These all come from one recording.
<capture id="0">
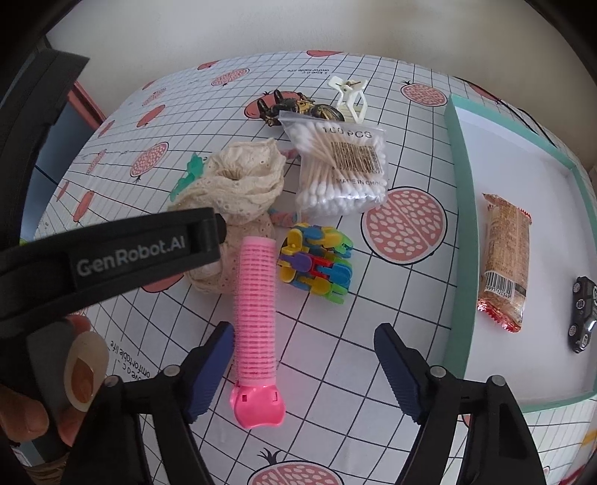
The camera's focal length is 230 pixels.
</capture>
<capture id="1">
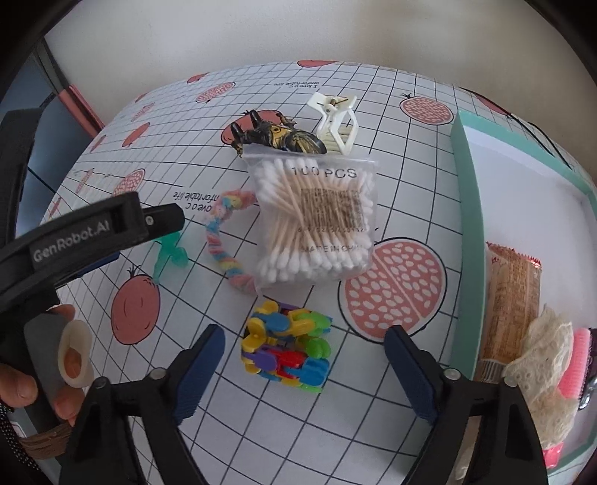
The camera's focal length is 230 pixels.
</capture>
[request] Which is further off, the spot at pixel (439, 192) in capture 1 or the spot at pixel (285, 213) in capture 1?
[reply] the spot at pixel (439, 192) in capture 1
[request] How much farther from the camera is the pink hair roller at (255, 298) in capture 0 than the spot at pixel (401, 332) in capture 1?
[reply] 2.4 centimetres
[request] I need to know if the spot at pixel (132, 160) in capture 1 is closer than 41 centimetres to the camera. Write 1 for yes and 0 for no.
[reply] 1
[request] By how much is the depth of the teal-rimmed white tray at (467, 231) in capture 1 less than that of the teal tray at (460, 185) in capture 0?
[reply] 2.3 centimetres
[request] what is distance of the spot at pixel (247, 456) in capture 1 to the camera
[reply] around 10.0 centimetres
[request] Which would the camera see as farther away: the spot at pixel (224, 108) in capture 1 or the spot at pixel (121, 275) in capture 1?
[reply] the spot at pixel (224, 108) in capture 1
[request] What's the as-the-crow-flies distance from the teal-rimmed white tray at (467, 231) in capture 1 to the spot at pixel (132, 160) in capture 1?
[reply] around 40.7 centimetres
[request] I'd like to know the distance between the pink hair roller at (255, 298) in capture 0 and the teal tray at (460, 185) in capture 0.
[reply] around 17.3 centimetres
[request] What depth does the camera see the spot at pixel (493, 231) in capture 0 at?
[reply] around 11.4 centimetres
